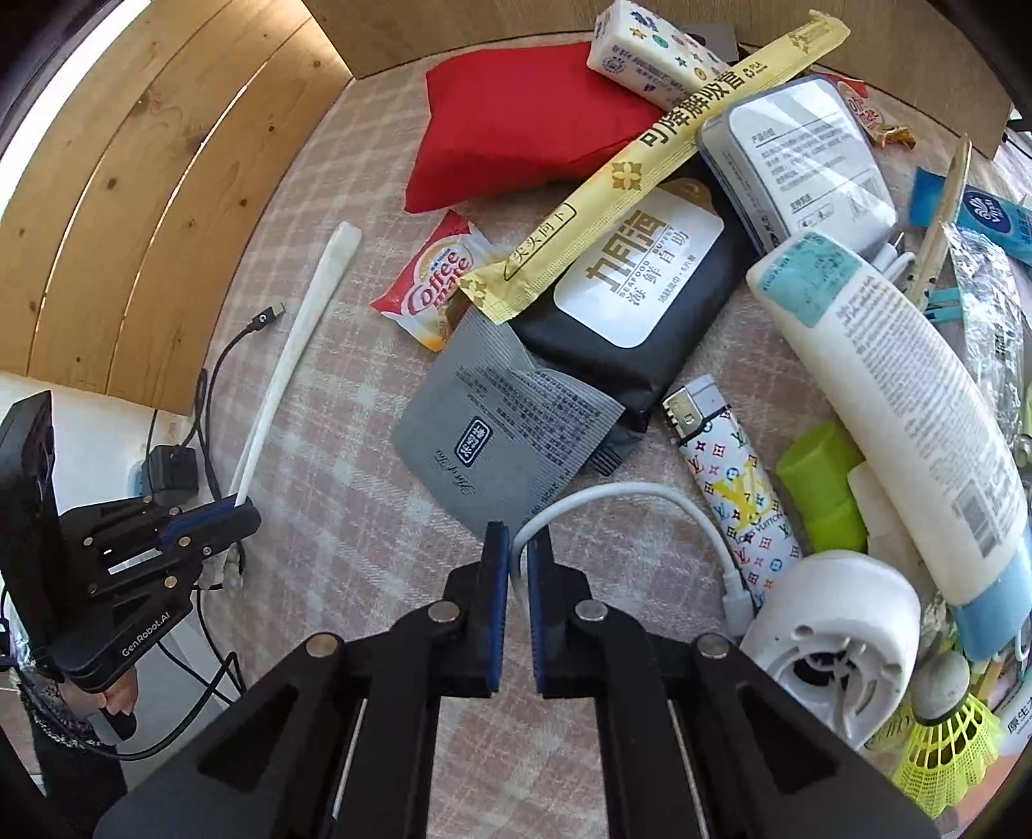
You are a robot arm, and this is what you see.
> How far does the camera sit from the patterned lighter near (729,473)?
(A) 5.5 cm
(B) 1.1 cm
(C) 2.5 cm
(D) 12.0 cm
D
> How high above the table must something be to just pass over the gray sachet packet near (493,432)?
2.2 cm
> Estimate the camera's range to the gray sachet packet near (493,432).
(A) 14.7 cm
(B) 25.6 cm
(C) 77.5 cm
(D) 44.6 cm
A
